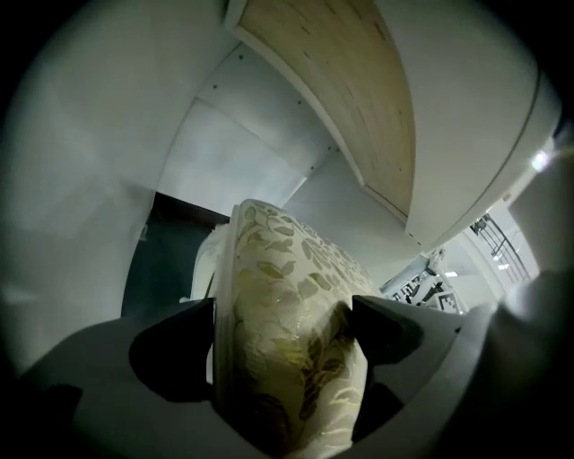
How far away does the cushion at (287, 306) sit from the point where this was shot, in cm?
7.6 centimeters.
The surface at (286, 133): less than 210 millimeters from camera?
No.
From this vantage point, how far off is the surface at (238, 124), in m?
0.391 meters.
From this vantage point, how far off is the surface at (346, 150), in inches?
11.8 inches.
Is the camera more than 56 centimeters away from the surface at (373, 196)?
No.
